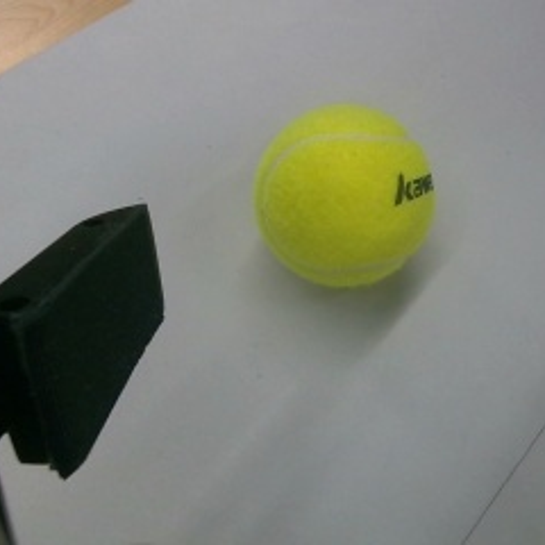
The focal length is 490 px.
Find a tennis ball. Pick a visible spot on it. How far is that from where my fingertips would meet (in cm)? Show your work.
Where the fingertips would meet: pixel (362, 251), depth ≈ 10.8 cm
Tennis ball: pixel (346, 194), depth ≈ 15.3 cm
Ahead = object depth - fingertip depth = 15.3 - 10.8 = 4.5 cm
Right of the fingertips ≈ -0.3 cm
Down from the fingertips ≈ -2.0 cm
Distance = √(ahead² + right² + down²) = √(4.5² + (-0.3)² + (-2.0)²) = 4.9 cm
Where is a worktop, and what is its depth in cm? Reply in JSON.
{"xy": [539, 137], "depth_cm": 24.7}
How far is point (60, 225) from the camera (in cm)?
21.1
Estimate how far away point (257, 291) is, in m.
0.202
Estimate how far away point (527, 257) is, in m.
0.216
